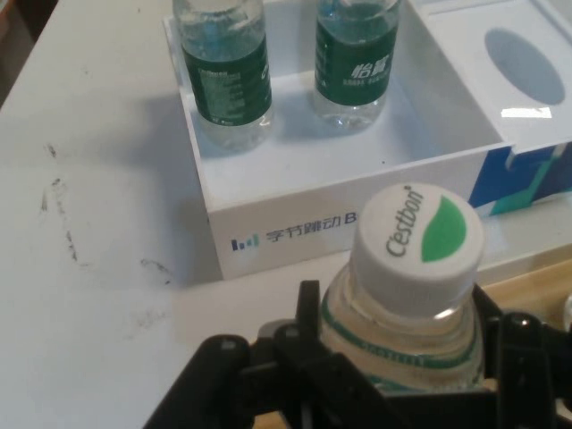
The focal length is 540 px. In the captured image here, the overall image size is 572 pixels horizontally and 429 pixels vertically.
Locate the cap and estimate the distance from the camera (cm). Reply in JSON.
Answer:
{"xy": [417, 235], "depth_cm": 14.2}

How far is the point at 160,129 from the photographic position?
45.6 cm

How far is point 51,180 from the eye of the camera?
16.73 inches

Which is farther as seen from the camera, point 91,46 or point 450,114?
point 91,46

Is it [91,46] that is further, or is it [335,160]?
[91,46]

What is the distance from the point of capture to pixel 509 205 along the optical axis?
15.35 inches

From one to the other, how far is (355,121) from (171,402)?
35.4 centimetres

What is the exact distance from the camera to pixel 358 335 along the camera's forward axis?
0.506 ft

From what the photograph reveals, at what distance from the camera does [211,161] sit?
430 mm

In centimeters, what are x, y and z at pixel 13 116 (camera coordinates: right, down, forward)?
(-23.4, -8.3, 46.7)

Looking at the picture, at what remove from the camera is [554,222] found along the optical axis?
39.3cm

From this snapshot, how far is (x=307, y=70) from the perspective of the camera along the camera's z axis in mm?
491

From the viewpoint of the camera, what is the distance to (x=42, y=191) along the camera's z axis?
418 millimetres

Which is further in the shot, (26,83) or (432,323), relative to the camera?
(26,83)

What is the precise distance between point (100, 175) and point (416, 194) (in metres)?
0.33

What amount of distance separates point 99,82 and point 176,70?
0.471 feet

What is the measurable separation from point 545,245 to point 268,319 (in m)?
0.20

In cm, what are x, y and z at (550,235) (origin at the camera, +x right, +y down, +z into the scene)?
(18.6, 1.5, 38.7)
